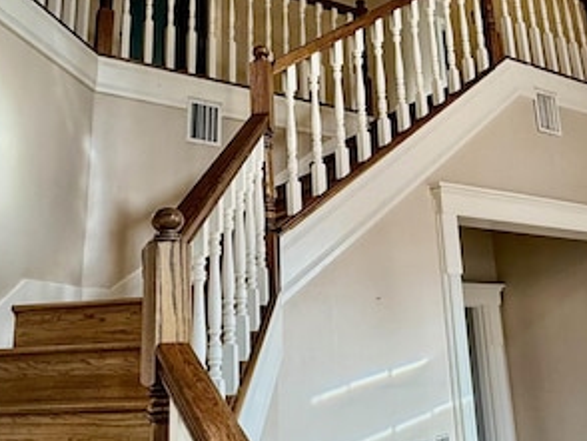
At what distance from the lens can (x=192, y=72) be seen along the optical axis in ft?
12.7

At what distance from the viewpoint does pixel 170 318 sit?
1.55 m

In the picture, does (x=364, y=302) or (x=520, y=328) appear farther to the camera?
(x=520, y=328)

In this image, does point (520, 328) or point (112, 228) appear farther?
point (520, 328)

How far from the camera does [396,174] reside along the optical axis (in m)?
2.99

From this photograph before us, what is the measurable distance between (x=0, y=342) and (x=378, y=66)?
2.02 meters

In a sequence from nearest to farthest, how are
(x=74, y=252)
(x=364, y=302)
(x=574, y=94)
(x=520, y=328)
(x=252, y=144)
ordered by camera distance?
(x=252, y=144) → (x=364, y=302) → (x=74, y=252) → (x=574, y=94) → (x=520, y=328)

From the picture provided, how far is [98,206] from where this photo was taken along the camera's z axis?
3.51 metres

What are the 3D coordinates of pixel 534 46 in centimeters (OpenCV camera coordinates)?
(152, -110, 391)

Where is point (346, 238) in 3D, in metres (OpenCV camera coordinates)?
(0.23, 0.07, 2.81)

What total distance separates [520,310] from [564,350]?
430mm

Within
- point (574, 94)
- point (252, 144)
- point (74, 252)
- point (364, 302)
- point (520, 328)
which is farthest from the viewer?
point (520, 328)

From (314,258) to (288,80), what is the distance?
2.52ft

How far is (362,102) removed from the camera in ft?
9.73

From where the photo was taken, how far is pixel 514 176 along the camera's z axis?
138 inches

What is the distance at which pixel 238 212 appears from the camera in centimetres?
223

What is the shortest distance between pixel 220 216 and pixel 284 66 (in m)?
0.94

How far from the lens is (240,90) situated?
4020 mm

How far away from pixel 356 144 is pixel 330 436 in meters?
1.41

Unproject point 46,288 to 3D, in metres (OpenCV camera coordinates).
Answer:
(-1.14, 0.30, 3.12)

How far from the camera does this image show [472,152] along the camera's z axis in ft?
10.9

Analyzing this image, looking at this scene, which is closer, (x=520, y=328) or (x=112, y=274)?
(x=112, y=274)

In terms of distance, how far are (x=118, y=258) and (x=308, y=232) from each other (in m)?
1.35
